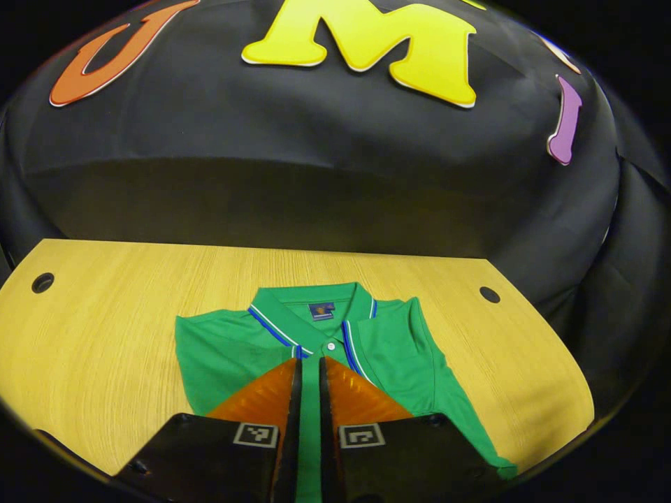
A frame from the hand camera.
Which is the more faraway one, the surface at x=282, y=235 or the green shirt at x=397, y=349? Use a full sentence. From the camera's viewpoint, the farther of the surface at x=282, y=235 and the green shirt at x=397, y=349 is the surface at x=282, y=235.
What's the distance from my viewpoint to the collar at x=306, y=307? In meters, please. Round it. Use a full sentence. The z-distance from the camera to the collar at x=306, y=307 is 0.25 m.
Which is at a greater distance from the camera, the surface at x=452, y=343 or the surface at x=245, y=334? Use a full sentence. Ranking the surface at x=452, y=343 and the surface at x=245, y=334 by depth, the farther comes out as the surface at x=452, y=343.
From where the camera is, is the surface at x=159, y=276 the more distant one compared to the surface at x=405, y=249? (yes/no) No.
